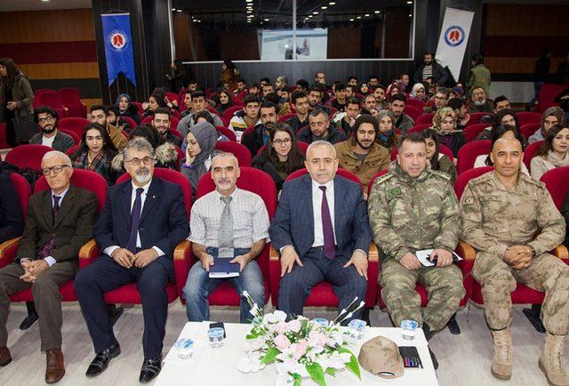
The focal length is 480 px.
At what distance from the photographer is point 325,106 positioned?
7168 mm

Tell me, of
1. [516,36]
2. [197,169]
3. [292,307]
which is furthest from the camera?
[516,36]

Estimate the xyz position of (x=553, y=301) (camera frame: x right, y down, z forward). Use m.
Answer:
(1.51, 0.61, 2.71)

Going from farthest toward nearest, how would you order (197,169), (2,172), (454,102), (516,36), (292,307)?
(516,36) > (454,102) > (197,169) > (2,172) > (292,307)

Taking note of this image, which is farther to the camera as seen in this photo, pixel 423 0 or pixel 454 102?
pixel 423 0

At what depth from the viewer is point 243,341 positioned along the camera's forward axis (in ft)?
7.17

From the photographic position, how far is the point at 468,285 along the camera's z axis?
292 centimetres

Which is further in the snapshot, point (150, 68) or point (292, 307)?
point (150, 68)

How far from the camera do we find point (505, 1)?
13.9 meters

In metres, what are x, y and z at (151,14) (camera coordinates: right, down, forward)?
(-3.22, -4.32, 11.68)

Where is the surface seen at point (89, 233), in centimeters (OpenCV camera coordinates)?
(-129, 27, 319)

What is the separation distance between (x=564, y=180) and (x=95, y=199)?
3221 mm

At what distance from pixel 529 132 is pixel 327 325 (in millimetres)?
4484

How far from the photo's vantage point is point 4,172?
11.1 feet

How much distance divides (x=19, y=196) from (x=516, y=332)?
3514 mm

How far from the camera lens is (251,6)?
12.8 m

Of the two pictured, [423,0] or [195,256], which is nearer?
[195,256]

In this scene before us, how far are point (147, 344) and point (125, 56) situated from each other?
9663mm

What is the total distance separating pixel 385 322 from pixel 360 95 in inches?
251

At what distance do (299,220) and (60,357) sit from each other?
1642 millimetres

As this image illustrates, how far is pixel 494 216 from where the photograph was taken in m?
3.05

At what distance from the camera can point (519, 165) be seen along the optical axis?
120 inches

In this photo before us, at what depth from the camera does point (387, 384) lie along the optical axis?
6.19ft
